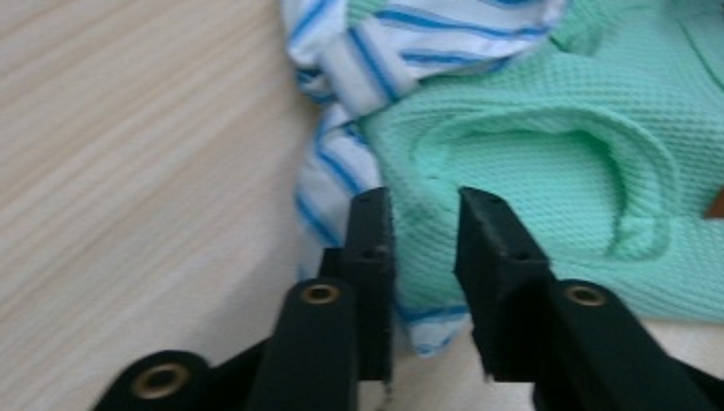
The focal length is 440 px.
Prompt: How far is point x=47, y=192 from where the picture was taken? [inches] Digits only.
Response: 5

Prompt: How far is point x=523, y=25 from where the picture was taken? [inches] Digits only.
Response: 4

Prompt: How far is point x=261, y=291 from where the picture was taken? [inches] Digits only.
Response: 5

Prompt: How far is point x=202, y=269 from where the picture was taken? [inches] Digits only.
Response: 5

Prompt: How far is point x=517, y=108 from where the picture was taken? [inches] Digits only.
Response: 4

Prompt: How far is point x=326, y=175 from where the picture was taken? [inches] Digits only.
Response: 4

